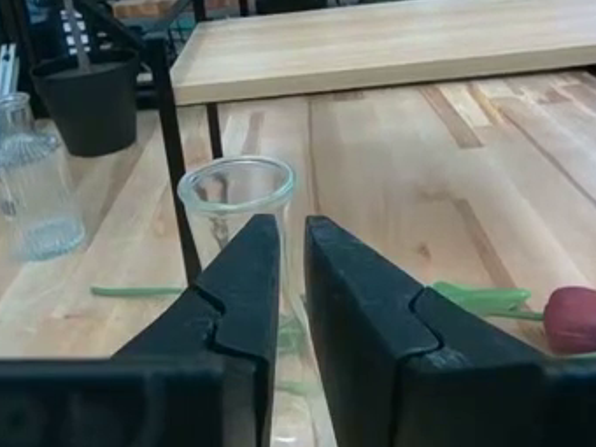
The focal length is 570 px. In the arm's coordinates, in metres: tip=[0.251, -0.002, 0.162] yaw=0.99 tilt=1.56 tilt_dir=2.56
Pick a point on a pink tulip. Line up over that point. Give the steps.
Pink tulip: at (591, 325)
Going straight down, the gripper lands: below the picture
Error right in the picture ≈ 0.140 m
Error up in the picture ≈ 0.135 m
Picture right, in the arm's axes = (cos(yaw), sin(yaw)) = (cos(0.99), sin(0.99)) = (0.549, 0.836)
Picture up, in the arm's axes = (-sin(yaw), cos(yaw)) = (-0.836, 0.549)
Move = error right × picture right + error up × picture up = 0.140 × (0.549, 0.836) + 0.135 × (-0.836, 0.549) = (-0.036, 0.191) m
New position = tip + move = (0.251, -0.002) + (-0.036, 0.191) = (0.215, 0.189) m
Length of the move = √((-0.036)² + 0.191²) = 0.194 m
Lined up before moving (within 0.02 m)? 0.194 ≥ 0.02, so no
